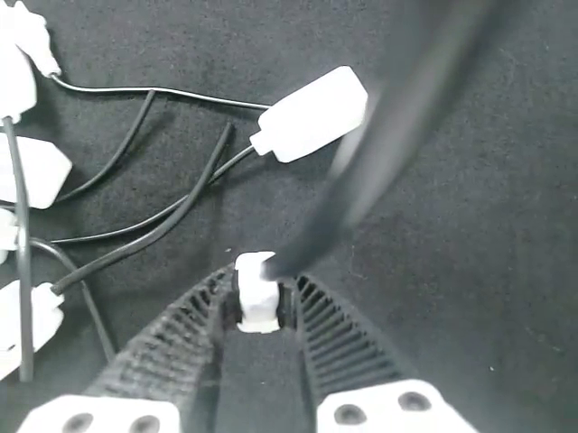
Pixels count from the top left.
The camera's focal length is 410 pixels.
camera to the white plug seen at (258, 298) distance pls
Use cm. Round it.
roughly 12 cm
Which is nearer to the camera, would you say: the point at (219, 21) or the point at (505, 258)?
the point at (505, 258)
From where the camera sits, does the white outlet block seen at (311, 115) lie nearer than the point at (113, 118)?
yes
